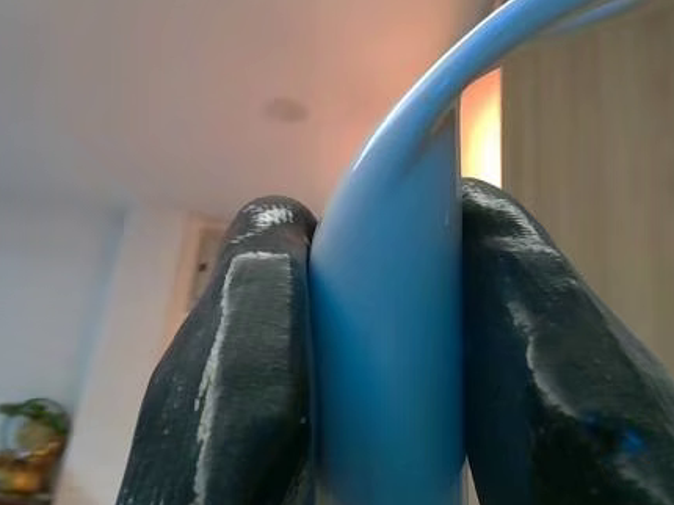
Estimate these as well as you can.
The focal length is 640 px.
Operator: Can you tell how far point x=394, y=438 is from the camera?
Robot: 7.6 cm or so.
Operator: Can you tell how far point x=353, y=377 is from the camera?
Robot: 7.6 cm or so.
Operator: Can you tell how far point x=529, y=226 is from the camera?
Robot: 9.0 cm or so.
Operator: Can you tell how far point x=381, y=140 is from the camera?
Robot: 8.3 cm or so.
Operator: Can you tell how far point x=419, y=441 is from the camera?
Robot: 7.7 cm or so.
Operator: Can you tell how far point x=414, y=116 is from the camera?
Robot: 8.0 cm or so.
